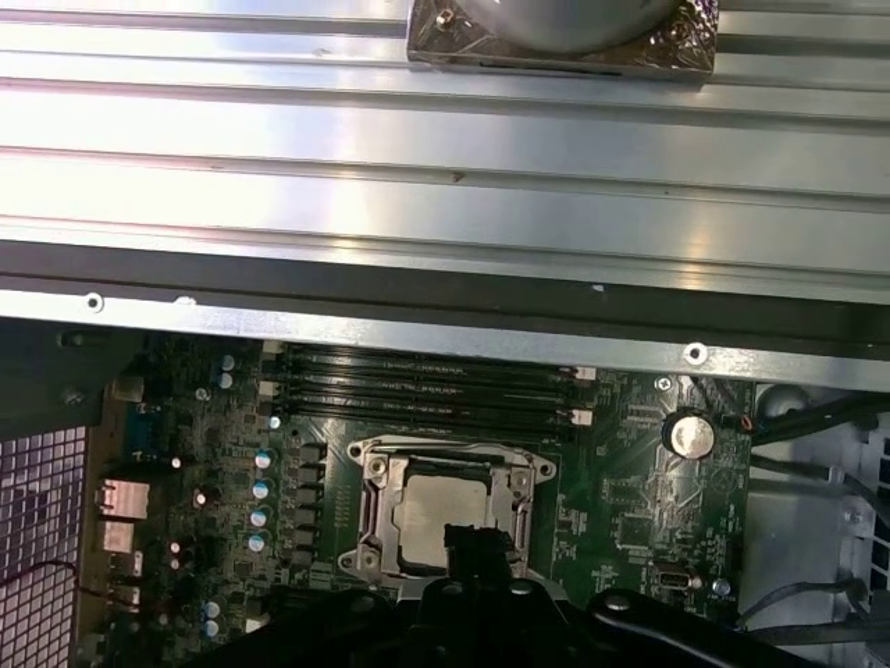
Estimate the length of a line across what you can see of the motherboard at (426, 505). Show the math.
Real size: about 30.8 cm
Endpoints: (99, 499), (742, 512)
Size in pixels = sqrt((742 - 99)^2 + (512 - 499)^2) = 643 px
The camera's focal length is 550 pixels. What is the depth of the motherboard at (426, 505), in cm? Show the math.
Distance = focal length * real size / size in pixels = 550 * 30.8 / 643 = 26.3 cm
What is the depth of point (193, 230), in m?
0.309
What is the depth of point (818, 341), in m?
0.119
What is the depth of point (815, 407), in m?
0.272
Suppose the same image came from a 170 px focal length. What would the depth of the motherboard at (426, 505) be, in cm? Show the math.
Distance = focal length * real size / size in pixels = 170 * 30.8 / 643 = 8.1 cm
